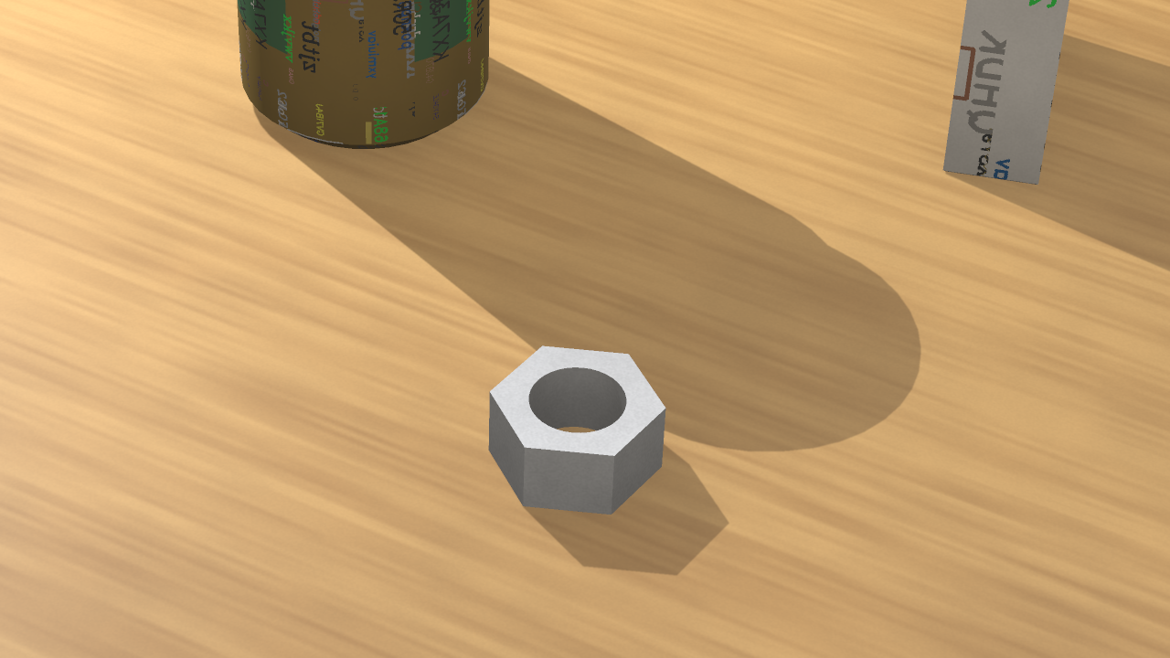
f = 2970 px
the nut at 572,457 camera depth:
73.0 cm
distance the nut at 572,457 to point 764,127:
17.3 cm
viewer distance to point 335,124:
84.1 cm
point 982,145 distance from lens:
84.5 cm
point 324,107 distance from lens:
83.7 cm
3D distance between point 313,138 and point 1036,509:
23.6 cm
